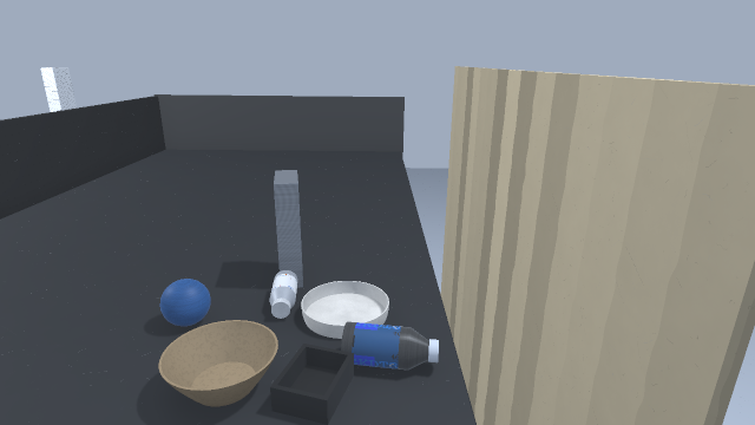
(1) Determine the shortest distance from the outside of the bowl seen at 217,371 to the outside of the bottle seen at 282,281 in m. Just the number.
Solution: 0.083
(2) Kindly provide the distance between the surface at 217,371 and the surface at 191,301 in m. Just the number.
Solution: 0.130
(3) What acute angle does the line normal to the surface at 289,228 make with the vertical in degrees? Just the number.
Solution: 90
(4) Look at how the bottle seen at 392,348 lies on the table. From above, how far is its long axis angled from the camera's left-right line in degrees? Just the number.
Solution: 8
